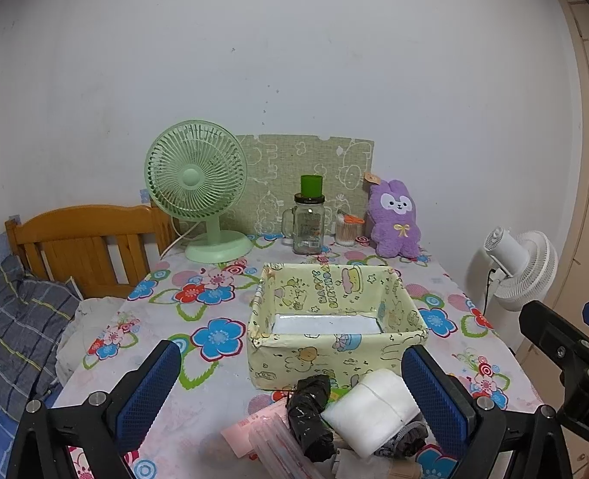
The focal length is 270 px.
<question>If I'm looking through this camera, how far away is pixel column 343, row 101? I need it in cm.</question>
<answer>Looks like 64.1 cm.</answer>
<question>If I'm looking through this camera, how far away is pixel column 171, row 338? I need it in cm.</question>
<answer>Looks like 35.9 cm.</answer>
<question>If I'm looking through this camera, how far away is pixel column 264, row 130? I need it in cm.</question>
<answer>Looks like 66.7 cm.</answer>
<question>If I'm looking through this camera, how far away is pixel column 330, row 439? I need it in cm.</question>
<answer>Looks like 18.1 cm.</answer>
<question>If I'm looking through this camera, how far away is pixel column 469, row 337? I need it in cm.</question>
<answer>Looks like 35.9 cm.</answer>
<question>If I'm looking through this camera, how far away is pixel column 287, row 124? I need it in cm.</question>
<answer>Looks like 66.3 cm.</answer>
